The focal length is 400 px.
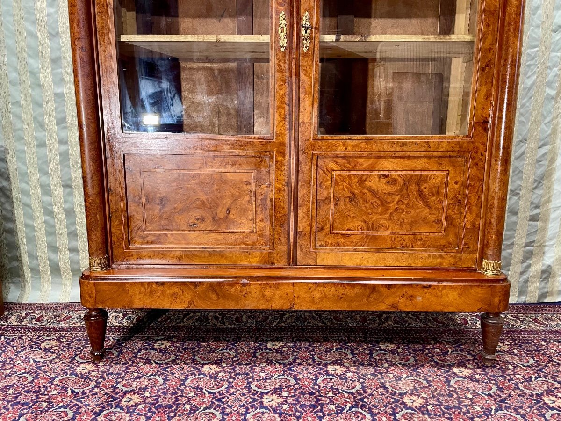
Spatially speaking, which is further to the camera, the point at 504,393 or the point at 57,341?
the point at 57,341

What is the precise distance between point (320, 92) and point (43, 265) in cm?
147

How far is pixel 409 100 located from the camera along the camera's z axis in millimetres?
1221

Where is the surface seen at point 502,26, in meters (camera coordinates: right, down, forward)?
(0.62, -0.52, 1.12)

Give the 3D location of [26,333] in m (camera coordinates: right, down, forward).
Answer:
(-0.94, 0.45, 1.48)

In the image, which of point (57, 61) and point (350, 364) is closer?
point (350, 364)

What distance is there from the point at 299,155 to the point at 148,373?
811 millimetres

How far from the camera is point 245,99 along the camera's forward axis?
1.22 metres

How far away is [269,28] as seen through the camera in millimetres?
1165

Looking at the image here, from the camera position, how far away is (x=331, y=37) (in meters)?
1.18

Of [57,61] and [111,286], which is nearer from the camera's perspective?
[111,286]

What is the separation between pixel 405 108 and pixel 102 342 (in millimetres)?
1209

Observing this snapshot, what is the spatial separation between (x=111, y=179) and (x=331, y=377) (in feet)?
2.96

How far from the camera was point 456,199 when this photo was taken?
1224 mm

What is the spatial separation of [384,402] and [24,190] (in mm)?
1669

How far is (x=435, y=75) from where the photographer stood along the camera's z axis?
1.22 metres

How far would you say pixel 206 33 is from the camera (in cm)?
122

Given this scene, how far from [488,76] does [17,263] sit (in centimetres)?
200

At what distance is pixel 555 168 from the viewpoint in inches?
65.2

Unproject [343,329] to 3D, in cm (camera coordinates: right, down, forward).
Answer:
(24, 45, 151)

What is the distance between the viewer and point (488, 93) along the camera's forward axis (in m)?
1.17
